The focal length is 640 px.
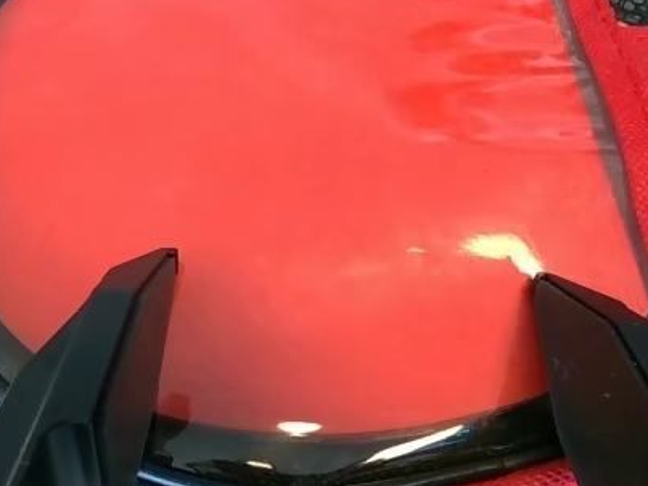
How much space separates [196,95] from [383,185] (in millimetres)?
47

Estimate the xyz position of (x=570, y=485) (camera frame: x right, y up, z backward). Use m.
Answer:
(0.042, -0.041, -0.108)

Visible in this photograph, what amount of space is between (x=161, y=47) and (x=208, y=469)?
9.7cm

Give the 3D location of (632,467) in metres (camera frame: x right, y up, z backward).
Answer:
(0.042, -0.030, -0.086)

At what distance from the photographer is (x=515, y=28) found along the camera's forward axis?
0.510ft

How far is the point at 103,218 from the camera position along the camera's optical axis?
0.417ft

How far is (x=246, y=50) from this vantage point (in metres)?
0.150

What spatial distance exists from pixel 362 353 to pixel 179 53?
83 millimetres

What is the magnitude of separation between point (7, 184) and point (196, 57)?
0.051 m

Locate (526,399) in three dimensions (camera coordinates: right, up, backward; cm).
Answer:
(3.6, -2.8, -11.3)

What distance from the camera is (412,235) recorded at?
12.7 centimetres

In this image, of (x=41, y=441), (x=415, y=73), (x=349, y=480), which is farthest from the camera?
(x=415, y=73)

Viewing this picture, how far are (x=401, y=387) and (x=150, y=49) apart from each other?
0.096 metres

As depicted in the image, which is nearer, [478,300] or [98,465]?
[98,465]

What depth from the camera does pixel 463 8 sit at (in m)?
0.159

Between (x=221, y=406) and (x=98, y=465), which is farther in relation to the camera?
(x=221, y=406)

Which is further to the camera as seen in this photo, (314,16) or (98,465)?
(314,16)

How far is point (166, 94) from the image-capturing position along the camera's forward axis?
0.469 ft

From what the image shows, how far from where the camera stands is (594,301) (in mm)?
105

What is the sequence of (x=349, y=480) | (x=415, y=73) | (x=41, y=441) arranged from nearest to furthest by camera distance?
(x=41, y=441) → (x=349, y=480) → (x=415, y=73)

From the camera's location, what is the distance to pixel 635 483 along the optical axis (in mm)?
85

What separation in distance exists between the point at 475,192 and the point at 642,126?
0.043 metres

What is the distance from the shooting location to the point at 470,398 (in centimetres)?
11.3
